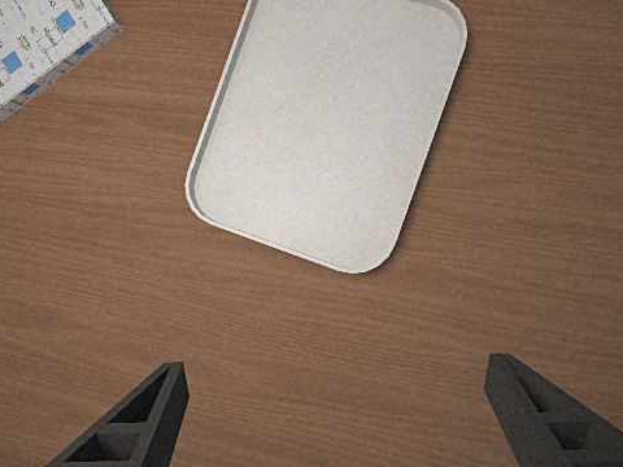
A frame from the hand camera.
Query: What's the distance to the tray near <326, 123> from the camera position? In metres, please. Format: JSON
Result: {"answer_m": 0.372}
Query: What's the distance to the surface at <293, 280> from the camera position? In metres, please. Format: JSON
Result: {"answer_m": 0.372}
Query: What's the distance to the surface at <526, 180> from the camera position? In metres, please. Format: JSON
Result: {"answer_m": 0.349}
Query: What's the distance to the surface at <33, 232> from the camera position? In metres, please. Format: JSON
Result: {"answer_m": 0.410}
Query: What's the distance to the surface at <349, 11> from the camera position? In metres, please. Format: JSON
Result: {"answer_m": 0.374}
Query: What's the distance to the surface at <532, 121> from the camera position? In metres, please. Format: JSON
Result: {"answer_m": 0.351}
